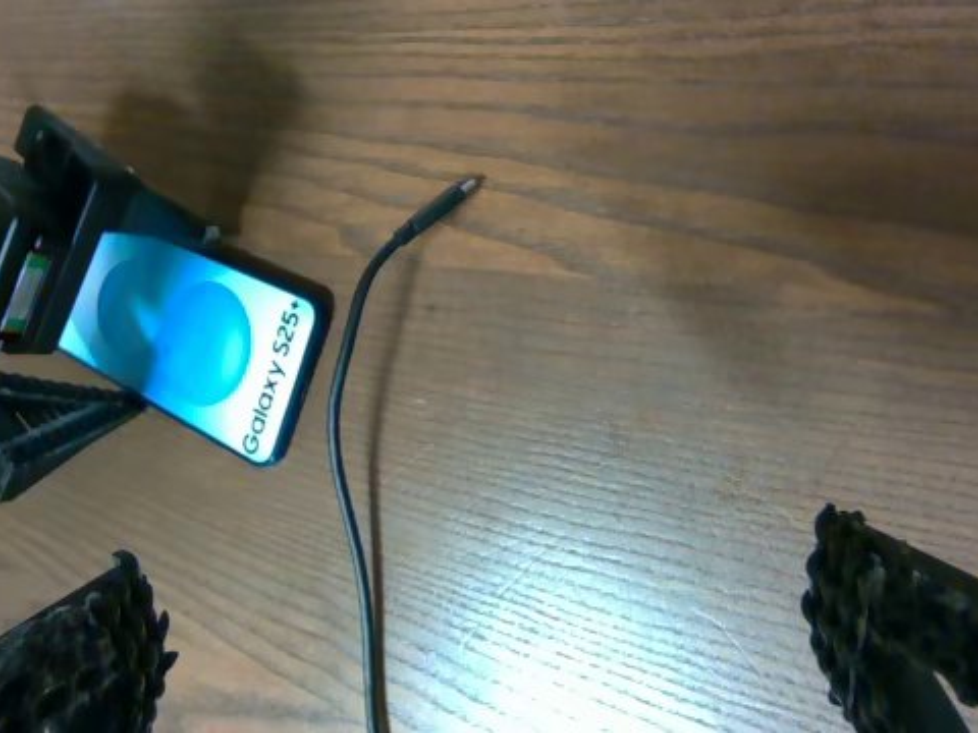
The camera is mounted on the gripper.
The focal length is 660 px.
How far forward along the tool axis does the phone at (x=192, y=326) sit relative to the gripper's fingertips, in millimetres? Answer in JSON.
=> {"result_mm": 198}
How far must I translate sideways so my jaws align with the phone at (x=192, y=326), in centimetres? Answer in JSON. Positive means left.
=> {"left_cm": 11.9}
